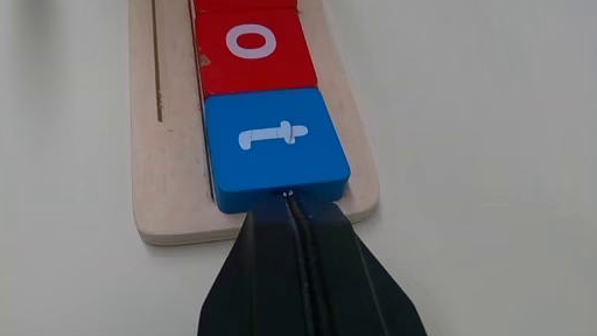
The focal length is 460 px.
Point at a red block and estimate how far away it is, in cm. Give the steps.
Position in the image: (254, 50)
Opposite edges: (199, 56), (306, 45)
Size in pixels = sqrt((306 - 199)^2 + (56 - 45)^2) = 108 px
Physical size: about 3.1 cm
Depth = focal length * physical size / size in pixels = 460 * 3.1 / 108 = 13.2 cm
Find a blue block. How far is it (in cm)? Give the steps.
Position in the image: (273, 140)
Opposite edges: (210, 156), (339, 140)
Size in pixels = sqrt((339 - 210)^2 + (156 - 140)^2) = 130 px
Physical size: about 3.3 cm
Depth = focal length * physical size / size in pixels = 460 * 3.3 / 130 = 11.7 cm
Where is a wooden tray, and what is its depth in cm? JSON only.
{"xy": [176, 211], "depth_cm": 11.6}
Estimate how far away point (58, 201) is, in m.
0.122
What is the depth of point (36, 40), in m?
0.149
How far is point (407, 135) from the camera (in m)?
0.137
